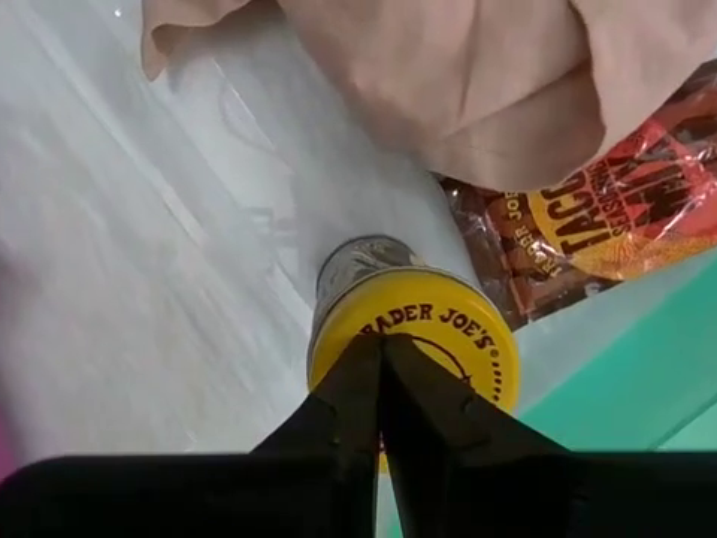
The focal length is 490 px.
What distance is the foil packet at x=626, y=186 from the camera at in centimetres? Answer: 19.9 cm
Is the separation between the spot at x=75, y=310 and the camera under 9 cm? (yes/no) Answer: No
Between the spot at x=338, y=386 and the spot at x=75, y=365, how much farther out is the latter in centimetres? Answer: 13.4 cm
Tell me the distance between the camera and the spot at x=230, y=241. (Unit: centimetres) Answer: 20.5 cm
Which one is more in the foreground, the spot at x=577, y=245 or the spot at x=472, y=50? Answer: The spot at x=472, y=50
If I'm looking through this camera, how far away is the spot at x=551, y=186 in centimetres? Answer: 18.5 cm
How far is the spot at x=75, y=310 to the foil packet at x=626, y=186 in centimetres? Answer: 23.6 cm
